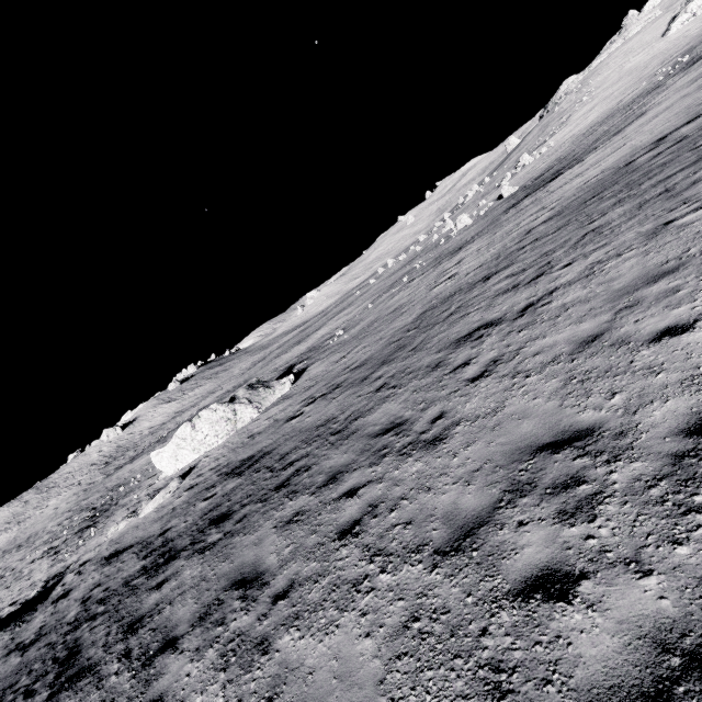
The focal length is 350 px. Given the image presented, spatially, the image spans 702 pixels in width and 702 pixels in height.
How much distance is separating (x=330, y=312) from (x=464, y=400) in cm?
5554

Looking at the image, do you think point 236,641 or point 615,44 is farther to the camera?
point 615,44

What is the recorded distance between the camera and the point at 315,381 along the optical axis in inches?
792

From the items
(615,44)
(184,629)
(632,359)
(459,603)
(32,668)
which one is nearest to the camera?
(459,603)

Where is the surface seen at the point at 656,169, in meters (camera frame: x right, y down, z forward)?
(10.23, -6.08, 11.75)

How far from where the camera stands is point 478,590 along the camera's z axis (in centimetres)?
358

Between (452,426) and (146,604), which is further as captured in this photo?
(146,604)

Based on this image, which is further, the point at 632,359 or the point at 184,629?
the point at 184,629

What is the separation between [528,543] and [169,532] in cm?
1224

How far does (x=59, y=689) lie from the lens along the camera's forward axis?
708cm

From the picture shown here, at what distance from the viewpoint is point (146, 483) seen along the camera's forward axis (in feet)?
80.3

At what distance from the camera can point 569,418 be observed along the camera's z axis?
4871 millimetres

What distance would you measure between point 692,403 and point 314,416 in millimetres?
11124

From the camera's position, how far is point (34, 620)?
1259 cm

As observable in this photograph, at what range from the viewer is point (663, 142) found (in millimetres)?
14492

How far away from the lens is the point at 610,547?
316 cm

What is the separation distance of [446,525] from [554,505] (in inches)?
53.0

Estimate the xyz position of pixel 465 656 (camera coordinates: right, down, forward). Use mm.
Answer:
(1023, 2727, 3133)

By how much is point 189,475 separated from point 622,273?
19.5m

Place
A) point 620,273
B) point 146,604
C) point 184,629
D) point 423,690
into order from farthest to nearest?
point 146,604
point 620,273
point 184,629
point 423,690

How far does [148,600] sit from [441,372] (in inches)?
351

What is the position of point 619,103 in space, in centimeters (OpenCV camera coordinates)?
(3059, -2821, 4003)

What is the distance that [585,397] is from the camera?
5.02 meters
